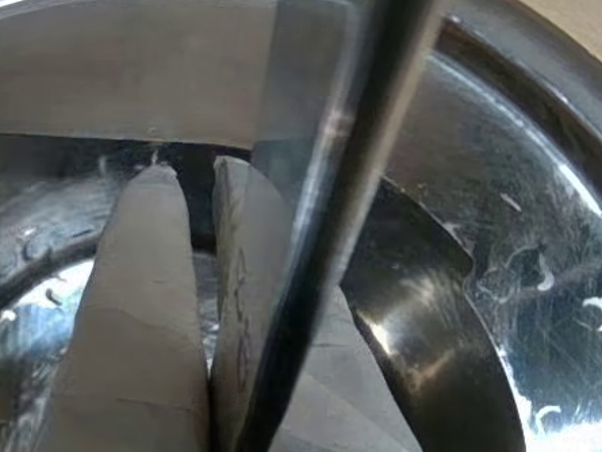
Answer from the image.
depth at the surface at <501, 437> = 17.5cm
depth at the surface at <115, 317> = 9.9cm
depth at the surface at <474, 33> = 19.4cm
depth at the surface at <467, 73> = 19.2cm
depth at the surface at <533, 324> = 18.1cm
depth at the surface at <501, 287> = 18.3cm
